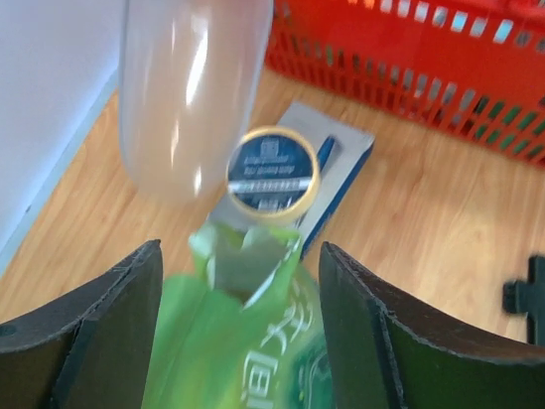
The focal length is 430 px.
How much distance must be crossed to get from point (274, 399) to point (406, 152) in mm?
350

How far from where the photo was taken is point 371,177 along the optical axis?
531 mm

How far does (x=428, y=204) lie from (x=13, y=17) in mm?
538

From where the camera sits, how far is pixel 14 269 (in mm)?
550

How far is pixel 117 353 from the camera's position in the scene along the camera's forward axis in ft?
0.302

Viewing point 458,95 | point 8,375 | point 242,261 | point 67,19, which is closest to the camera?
point 8,375

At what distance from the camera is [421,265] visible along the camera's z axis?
0.485 m

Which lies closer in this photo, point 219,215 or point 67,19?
point 219,215

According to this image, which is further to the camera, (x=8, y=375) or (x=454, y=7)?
(x=454, y=7)

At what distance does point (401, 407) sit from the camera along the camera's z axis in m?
0.075

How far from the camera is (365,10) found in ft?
1.281

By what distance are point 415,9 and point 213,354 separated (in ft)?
1.016

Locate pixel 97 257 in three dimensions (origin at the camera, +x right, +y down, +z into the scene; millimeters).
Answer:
(-226, 69, 540)

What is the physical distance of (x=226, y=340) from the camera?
0.866ft

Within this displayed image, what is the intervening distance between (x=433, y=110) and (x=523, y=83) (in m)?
0.114

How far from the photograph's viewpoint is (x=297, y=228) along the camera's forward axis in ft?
1.587

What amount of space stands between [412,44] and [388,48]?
27 millimetres

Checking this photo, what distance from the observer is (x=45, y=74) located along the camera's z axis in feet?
1.819

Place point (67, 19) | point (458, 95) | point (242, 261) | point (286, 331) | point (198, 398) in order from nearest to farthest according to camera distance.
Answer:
1. point (198, 398)
2. point (242, 261)
3. point (286, 331)
4. point (458, 95)
5. point (67, 19)

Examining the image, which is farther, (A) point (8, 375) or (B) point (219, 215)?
(B) point (219, 215)

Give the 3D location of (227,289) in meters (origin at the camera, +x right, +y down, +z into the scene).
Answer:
(-0.028, 0.053, 0.267)

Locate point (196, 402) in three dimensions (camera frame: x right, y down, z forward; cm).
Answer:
(-4.5, 11.5, 24.6)

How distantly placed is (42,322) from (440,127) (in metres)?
0.518
